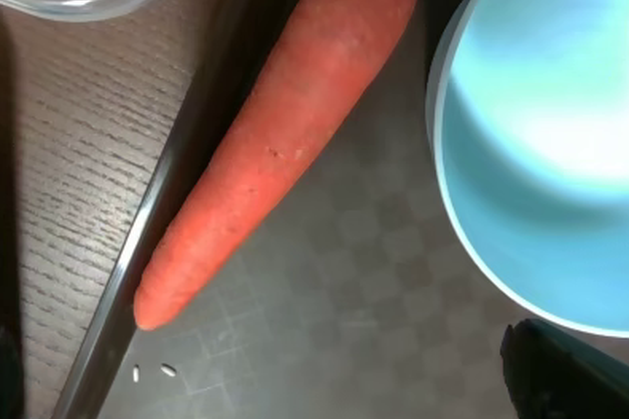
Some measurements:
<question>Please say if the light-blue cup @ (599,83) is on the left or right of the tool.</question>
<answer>Right.</answer>
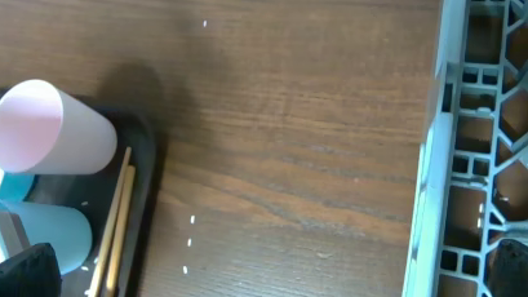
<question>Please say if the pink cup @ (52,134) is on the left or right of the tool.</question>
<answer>Left.</answer>
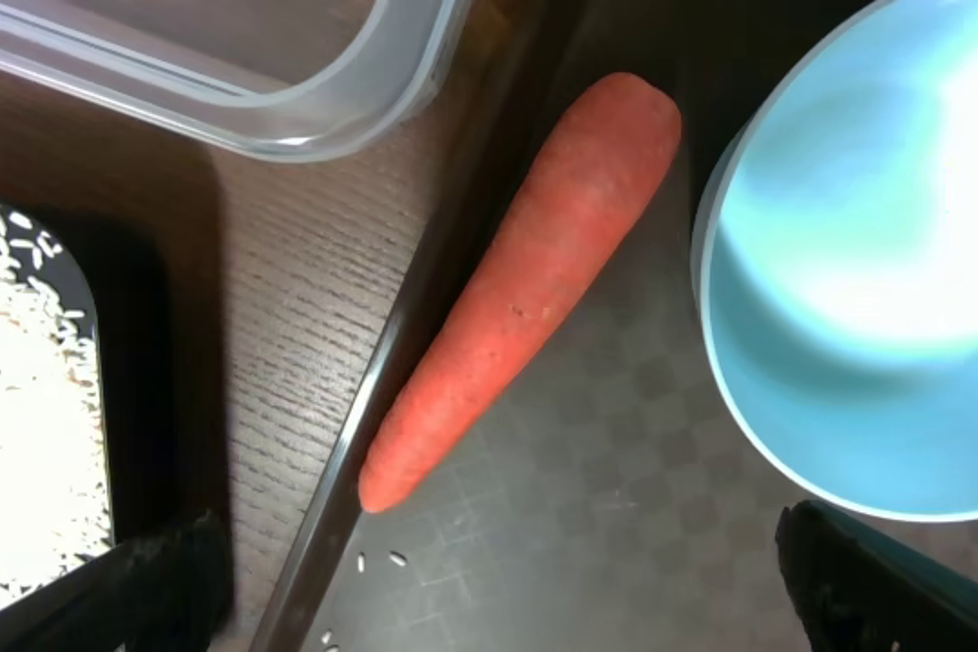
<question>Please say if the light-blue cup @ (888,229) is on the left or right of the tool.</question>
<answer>Right.</answer>
